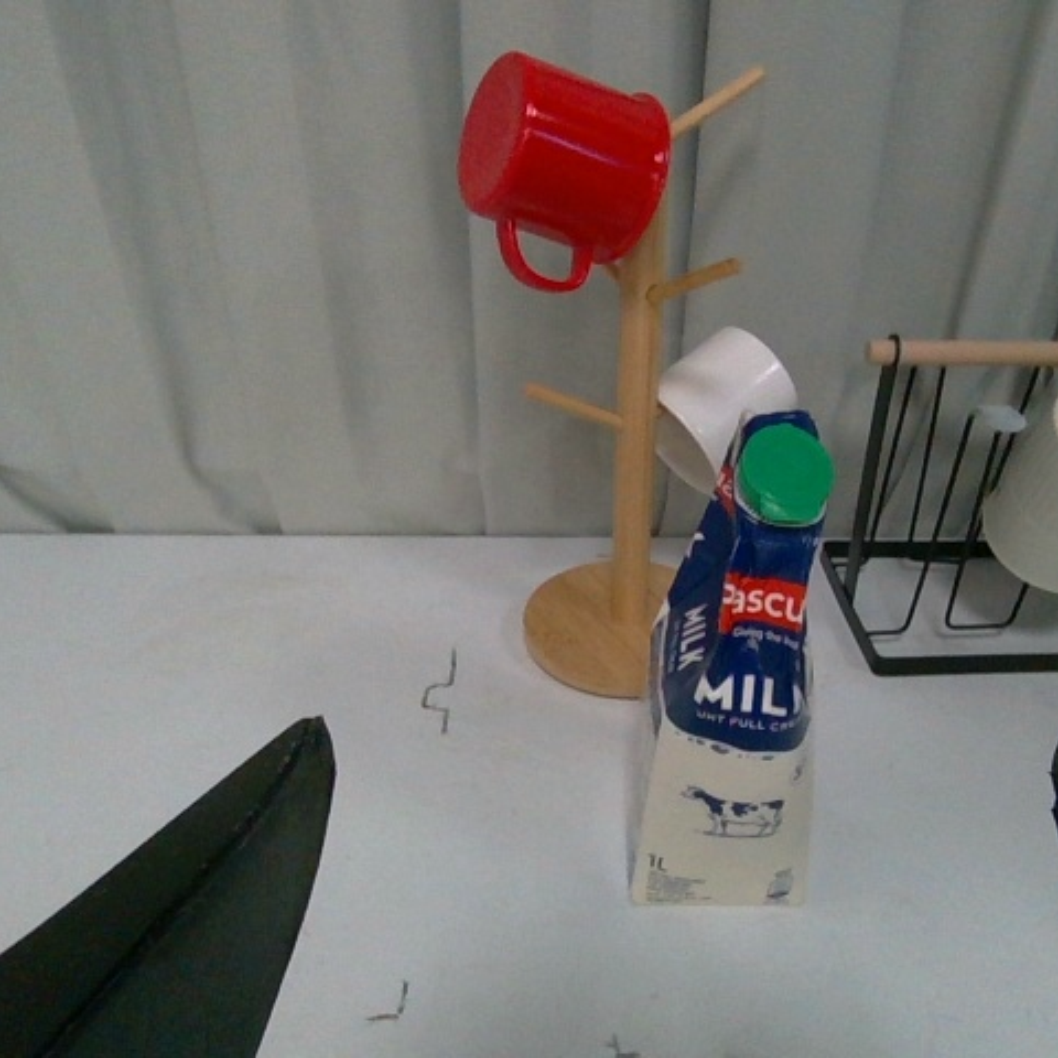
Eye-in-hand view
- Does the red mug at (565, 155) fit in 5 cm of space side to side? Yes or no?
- no
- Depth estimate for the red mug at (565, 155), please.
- Roughly 35.6 cm.
